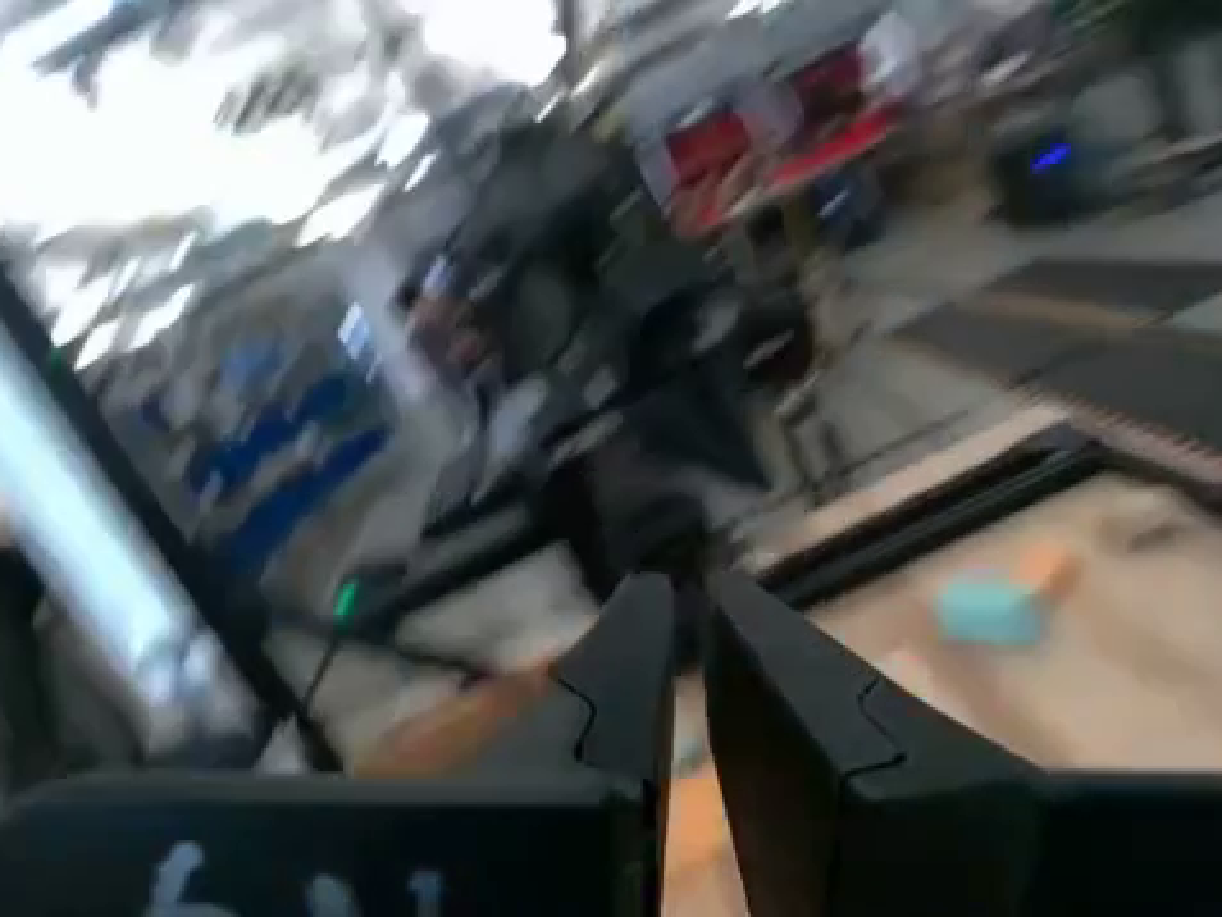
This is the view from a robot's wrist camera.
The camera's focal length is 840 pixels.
**Question:** Would the teal block make it through a 0.03 m-wide passage? Return a boolean.
**Answer:** False

